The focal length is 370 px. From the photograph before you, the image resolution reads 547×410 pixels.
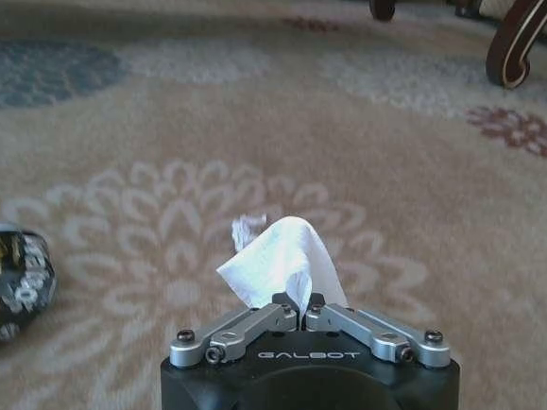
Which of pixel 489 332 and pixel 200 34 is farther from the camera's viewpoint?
pixel 200 34

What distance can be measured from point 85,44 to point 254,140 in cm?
55.1

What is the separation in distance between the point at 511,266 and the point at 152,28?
0.985 metres

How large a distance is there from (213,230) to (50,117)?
1.129 feet

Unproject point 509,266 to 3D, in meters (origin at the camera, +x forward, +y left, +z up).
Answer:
(0.368, -0.239, -0.063)

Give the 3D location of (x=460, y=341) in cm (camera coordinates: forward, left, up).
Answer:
(29.2, -15.1, -11.0)

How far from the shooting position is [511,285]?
347 mm

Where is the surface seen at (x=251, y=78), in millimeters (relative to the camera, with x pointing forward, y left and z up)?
(743, 43, 251)

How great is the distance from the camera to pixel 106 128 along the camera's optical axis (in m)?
0.527

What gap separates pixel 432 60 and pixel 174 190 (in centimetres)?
86.3

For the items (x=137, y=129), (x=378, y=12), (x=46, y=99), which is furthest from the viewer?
(x=378, y=12)

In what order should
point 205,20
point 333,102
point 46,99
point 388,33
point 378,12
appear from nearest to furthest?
point 46,99, point 333,102, point 205,20, point 388,33, point 378,12

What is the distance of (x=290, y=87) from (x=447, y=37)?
855 millimetres

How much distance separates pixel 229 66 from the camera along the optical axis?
790 millimetres

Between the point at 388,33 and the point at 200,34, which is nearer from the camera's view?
the point at 200,34

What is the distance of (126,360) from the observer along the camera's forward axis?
0.257m

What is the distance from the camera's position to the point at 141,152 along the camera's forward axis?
1.578 ft

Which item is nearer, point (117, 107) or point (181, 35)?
point (117, 107)

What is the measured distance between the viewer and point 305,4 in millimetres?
1527

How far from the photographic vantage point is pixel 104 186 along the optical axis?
416mm

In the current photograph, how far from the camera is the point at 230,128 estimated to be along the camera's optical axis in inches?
21.92

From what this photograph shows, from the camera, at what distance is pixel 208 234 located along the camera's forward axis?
1.208 feet

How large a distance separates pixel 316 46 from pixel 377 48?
18.6 centimetres
